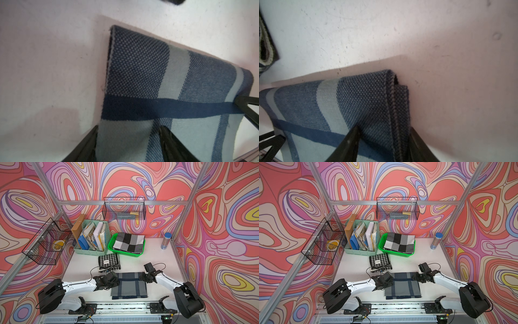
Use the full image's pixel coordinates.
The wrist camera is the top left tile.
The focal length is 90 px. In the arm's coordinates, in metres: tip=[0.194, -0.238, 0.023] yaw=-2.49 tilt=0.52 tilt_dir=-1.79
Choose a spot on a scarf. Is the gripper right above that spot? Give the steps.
Scarf: at (139, 77)
Where the gripper would land: (129, 130)
Error right in the picture ≈ 0.006 m
Error up in the picture ≈ 0.054 m
Picture right, in the arm's axes = (cos(yaw), sin(yaw)) = (cos(-2.49), sin(-2.49)) = (-0.795, -0.606)
Picture up, in the arm's axes = (-sin(yaw), cos(yaw)) = (0.606, -0.795)
Move = error right · picture right + error up · picture up = 0.006 · (-0.795, -0.606) + 0.054 · (0.606, -0.795) = (0.028, -0.047) m
New position = tip + move = (0.194, -0.238) + (0.028, -0.047) = (0.222, -0.285) m
Length of the move = √(0.028² + (-0.047)²) = 0.055 m
Lined up (within 0.02 m)? 0.055 ≥ 0.02, so no
